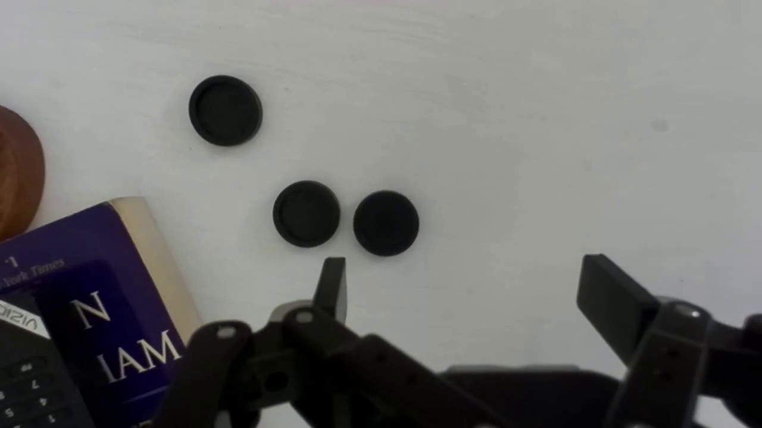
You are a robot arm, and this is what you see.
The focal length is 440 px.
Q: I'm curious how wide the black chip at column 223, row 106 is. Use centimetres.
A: 3.2 cm.
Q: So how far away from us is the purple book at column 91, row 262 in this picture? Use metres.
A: 0.184 m.
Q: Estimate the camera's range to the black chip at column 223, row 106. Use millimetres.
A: 199 mm.
